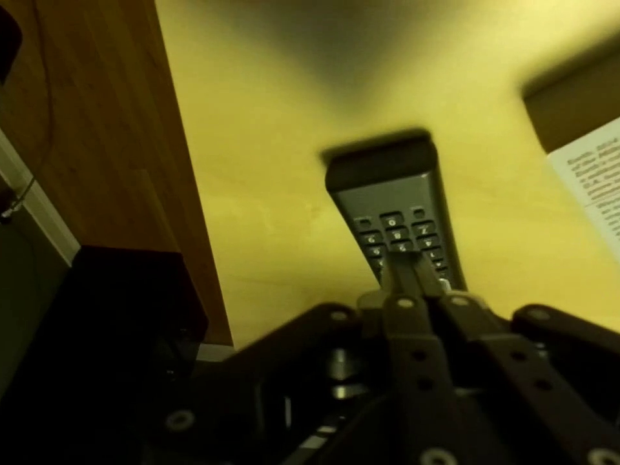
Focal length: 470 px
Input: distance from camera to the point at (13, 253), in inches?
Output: 73.0 in
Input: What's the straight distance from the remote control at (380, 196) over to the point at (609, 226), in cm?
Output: 9.9 cm
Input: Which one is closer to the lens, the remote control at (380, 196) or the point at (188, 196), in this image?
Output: the remote control at (380, 196)
